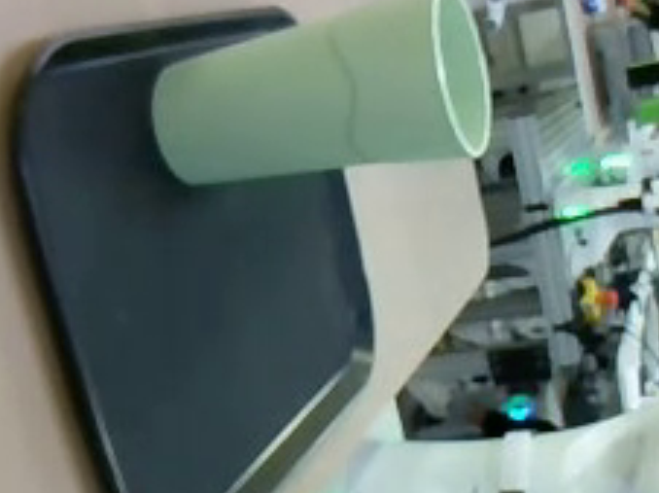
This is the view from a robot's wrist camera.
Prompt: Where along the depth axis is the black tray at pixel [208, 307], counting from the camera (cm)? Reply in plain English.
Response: In camera coordinates, the black tray at pixel [208, 307] has a depth of 56.3 cm.

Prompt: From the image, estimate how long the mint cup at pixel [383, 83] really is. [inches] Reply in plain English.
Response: The estimate for the length of the mint cup at pixel [383, 83] is 6.7 in.

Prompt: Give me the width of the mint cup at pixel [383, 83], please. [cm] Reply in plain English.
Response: The mint cup at pixel [383, 83] is roughly 7.1 cm across.

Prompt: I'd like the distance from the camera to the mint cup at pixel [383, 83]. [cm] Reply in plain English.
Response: Measured from the camera, the mint cup at pixel [383, 83] is 47.5 cm away.

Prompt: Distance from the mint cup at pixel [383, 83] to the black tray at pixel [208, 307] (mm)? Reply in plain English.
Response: Measured point to point, the black tray at pixel [208, 307] and the mint cup at pixel [383, 83] are 166 mm apart.

